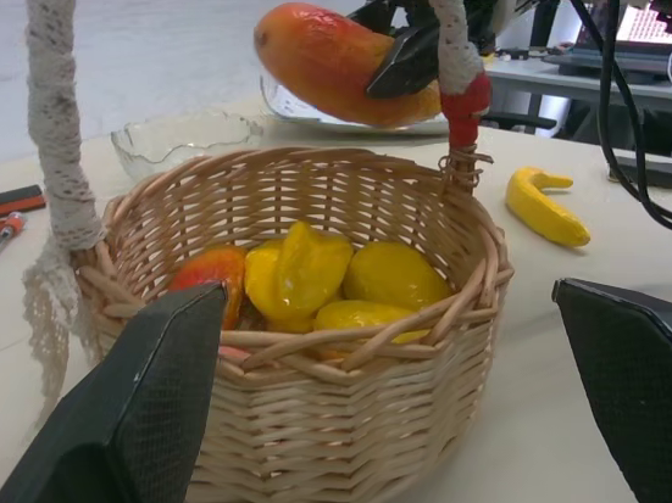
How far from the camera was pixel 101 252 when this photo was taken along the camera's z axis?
0.593 feet

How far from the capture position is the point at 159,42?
71.2cm

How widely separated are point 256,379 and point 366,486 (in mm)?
74

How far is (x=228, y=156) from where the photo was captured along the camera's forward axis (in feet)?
0.922

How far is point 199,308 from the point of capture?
86 mm

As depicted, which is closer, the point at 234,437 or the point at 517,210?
the point at 234,437

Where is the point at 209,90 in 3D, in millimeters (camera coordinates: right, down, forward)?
(-208, -265, 797)

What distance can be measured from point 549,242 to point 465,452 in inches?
10.27

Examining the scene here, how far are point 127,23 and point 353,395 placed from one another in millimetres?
694

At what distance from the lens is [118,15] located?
2.157 feet

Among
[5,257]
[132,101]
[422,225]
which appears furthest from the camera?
[132,101]

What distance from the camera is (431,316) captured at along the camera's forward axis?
0.502 feet

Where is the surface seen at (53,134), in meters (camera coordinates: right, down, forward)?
(-0.091, -0.038, 0.154)

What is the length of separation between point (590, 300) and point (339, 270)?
0.644 feet

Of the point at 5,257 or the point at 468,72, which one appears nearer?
the point at 468,72

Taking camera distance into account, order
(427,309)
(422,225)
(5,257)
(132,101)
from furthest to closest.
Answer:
(132,101) > (5,257) > (422,225) > (427,309)

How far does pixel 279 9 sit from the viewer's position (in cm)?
25.0

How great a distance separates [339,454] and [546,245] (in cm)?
32.9

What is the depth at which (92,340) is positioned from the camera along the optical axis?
186 millimetres

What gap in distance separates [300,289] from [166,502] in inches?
7.93

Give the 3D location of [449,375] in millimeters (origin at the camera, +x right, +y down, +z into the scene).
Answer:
(41, 46, 175)

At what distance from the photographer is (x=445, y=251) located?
0.876ft

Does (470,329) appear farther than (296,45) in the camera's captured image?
No
